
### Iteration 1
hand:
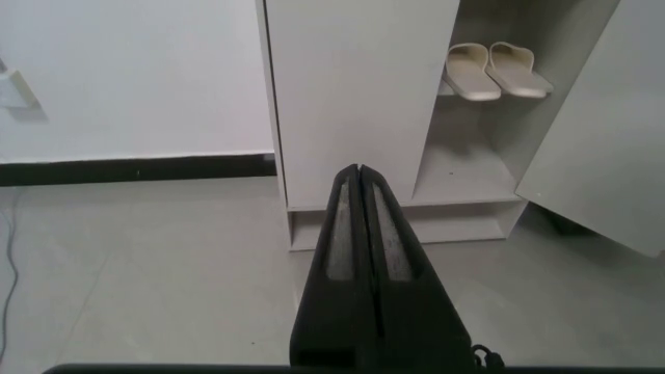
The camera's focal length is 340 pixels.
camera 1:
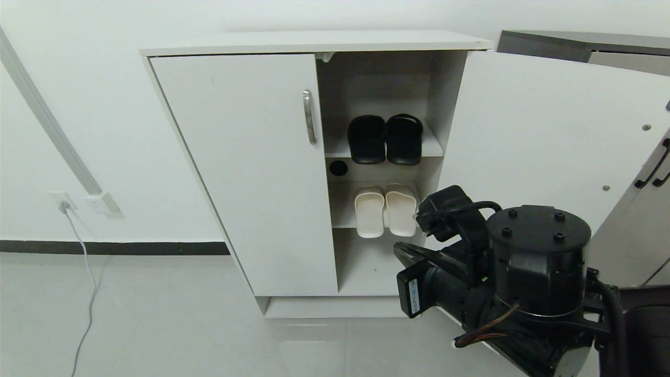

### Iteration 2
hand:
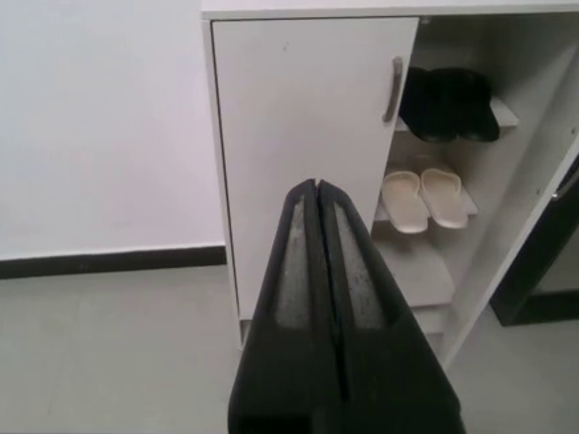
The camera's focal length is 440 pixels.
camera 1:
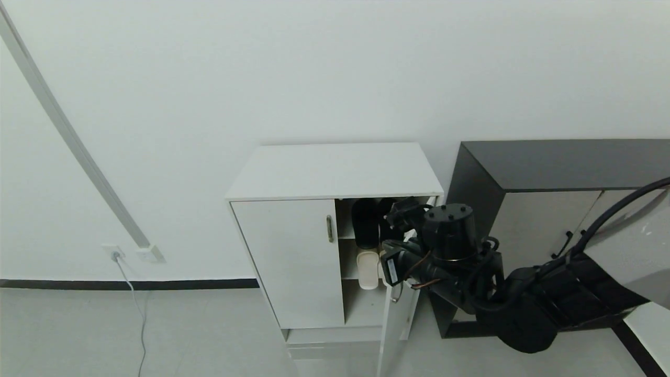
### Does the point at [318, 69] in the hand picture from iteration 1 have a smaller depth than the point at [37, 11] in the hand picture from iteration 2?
Yes.

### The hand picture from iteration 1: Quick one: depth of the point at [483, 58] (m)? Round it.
Approx. 0.66 m.

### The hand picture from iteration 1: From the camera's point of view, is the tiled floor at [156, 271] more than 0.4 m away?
Yes.

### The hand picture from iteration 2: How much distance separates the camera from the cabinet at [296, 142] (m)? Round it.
Approx. 0.64 m.

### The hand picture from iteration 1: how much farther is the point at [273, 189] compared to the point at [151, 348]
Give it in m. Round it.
Approx. 0.27 m.

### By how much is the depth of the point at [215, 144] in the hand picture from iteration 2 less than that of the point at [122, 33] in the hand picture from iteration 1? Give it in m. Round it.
0.10 m.

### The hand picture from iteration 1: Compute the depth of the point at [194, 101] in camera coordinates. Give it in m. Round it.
Approx. 0.83 m.

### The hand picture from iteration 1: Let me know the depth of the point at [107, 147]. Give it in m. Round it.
Approx. 0.89 m.

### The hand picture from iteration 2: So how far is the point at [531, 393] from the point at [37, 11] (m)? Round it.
Approx. 1.33 m.

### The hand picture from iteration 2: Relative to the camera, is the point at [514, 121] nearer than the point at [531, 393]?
Yes.

